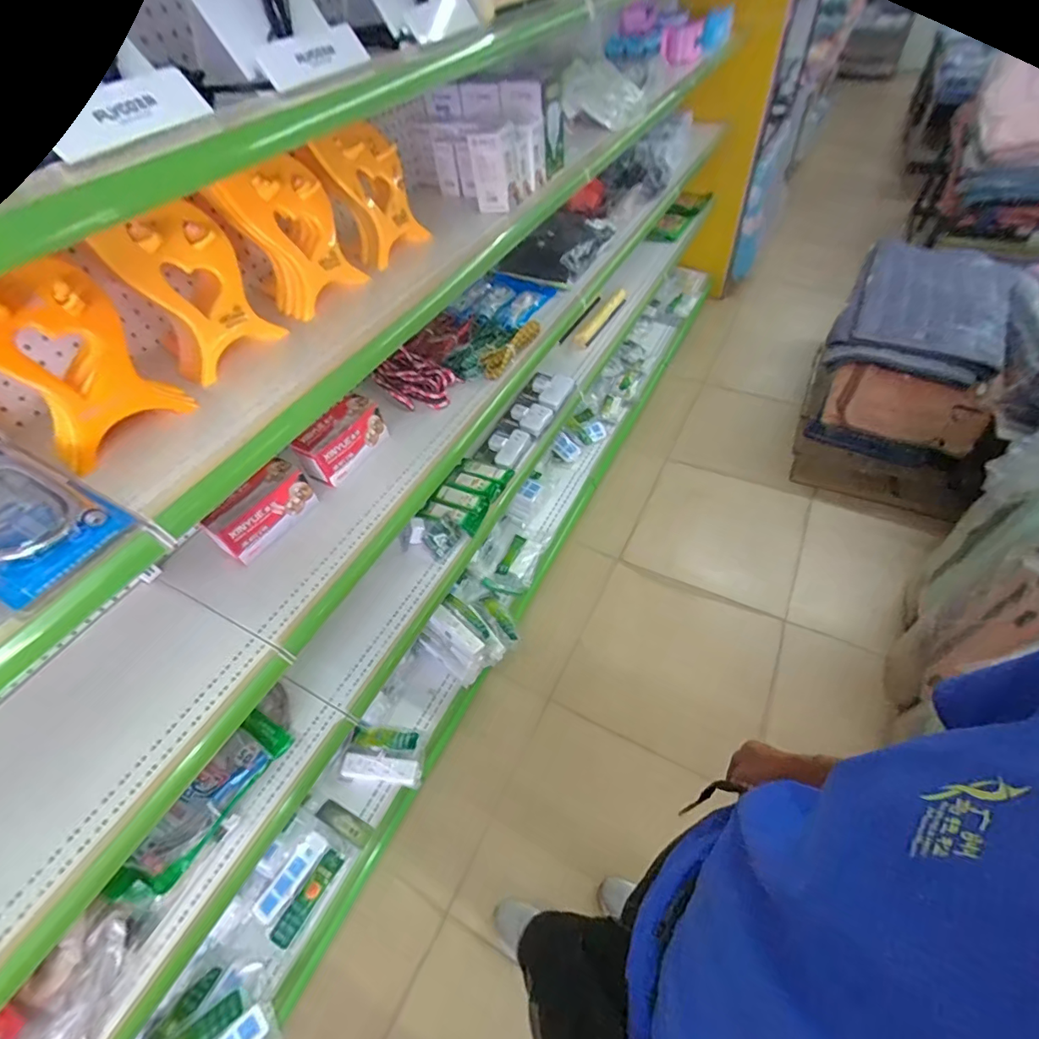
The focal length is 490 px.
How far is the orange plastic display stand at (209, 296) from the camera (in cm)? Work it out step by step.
Edges: (103, 230), (213, 383)
Actual size ≈ 28.3 cm
Size in pixels = √((213 - 103)² + (383 - 230)²) = 188 px
Depth = focal length · actual size / size in pixels = 490 · 28.3 / 188 = 73.8 cm
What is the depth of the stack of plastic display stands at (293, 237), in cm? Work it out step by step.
Edges: (219, 180), (312, 318)
Actual size ≈ 28.3 cm
Size in pixels = √((312 - 219)² + (318 - 180)²) = 166 px
Depth = focal length · actual size / size in pixels = 490 · 28.3 / 166 = 83.5 cm
